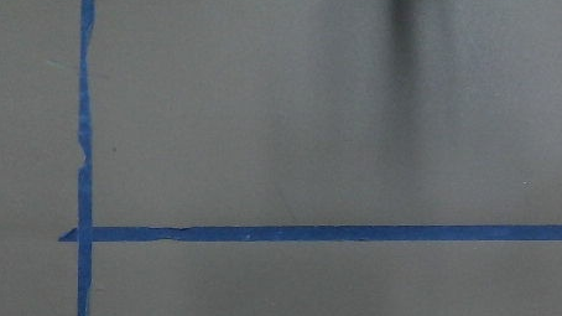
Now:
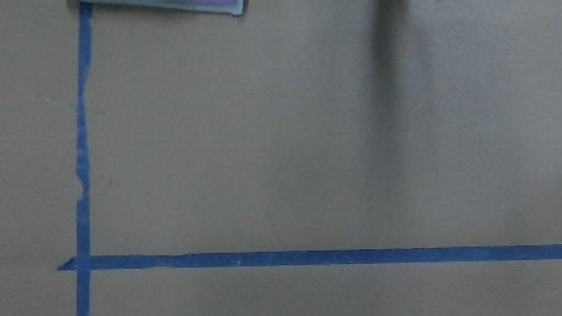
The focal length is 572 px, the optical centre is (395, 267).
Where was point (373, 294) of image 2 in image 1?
[386, 272]
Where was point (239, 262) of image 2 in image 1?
[247, 236]
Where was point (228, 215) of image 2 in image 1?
[236, 187]
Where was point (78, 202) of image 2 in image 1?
[80, 170]
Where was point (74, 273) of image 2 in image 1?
[76, 244]
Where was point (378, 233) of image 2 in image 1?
[393, 209]
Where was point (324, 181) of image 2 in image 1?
[338, 153]
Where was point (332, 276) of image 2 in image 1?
[344, 253]
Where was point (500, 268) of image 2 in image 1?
[520, 248]
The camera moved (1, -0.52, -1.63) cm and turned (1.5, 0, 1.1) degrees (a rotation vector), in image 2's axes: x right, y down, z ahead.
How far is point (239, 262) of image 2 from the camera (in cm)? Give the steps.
Match in image 1: (247, 236)
Lens distortion: small
With the camera's turn undone = (247, 236) rotated by (-1.5, 0, -1.1) degrees = (247, 254)
Parallax in x = 247 - 239 = 8 px, too small to triangulate
Depth by eye ≈ 40.2 cm
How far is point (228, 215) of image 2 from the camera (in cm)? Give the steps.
Match in image 1: (236, 187)
Lens distortion: small
With the camera's turn undone = (236, 187) rotated by (-1.5, 0, -1.1) degrees = (235, 205)
Parallax in y = 205 - 215 = -10 px
Pixels from centre = 205 - 267 = -62 px
Depth = (focal length * move down - pixels from centre * move ahead) / parallax = (572 * (-0.52) - (-62) * (-1.63)) / (-10) = (-297.44 - 101.06) / (-10) = -398.5 / (-10) = 39.9 cm
